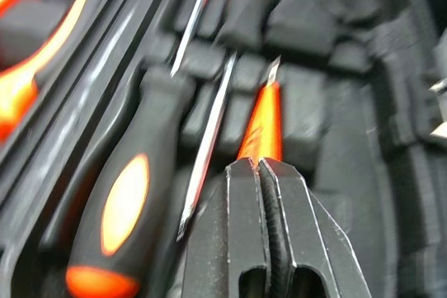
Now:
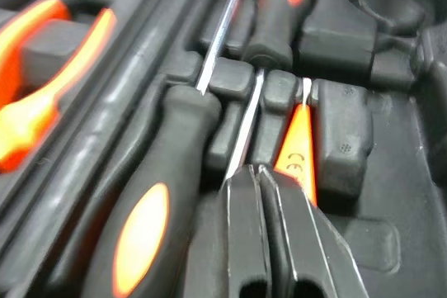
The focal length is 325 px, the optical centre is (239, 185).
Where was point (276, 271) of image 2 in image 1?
on the gripper
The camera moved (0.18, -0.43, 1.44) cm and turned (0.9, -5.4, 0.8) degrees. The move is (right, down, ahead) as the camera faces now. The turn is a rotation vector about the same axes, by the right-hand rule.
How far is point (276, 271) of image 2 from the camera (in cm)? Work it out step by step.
Match in image 1: it moves with the camera, so can't triangulate
Estimated depth ≈ 6.1 cm
